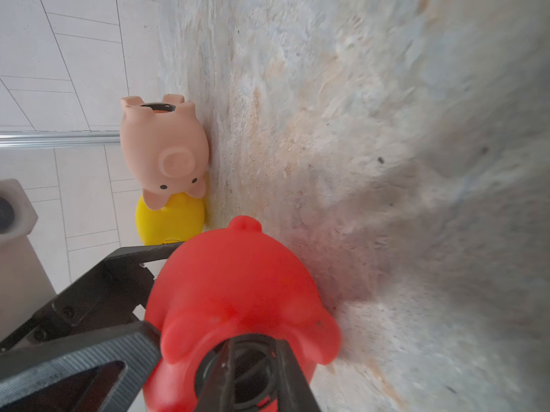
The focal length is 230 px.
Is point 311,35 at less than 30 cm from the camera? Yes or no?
yes
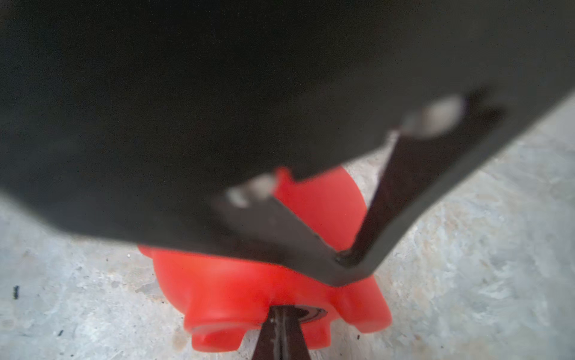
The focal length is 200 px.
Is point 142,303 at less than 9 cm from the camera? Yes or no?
no
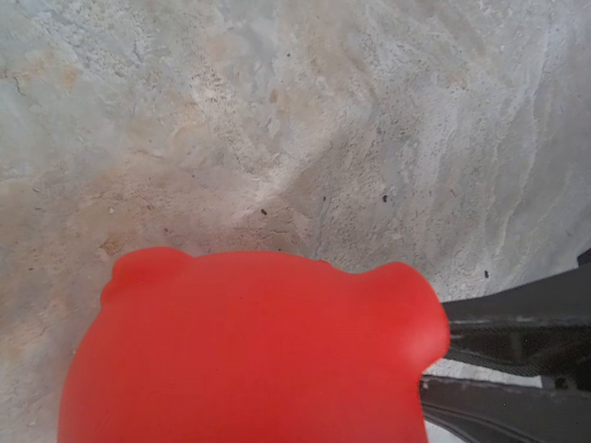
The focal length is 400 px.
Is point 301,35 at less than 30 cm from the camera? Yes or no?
yes
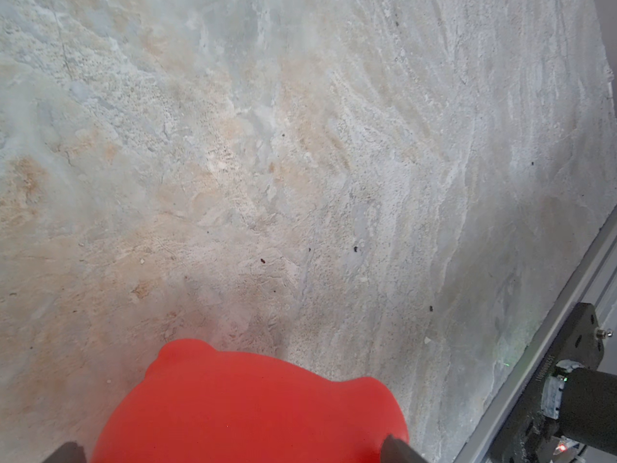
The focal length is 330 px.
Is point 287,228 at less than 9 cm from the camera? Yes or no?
no
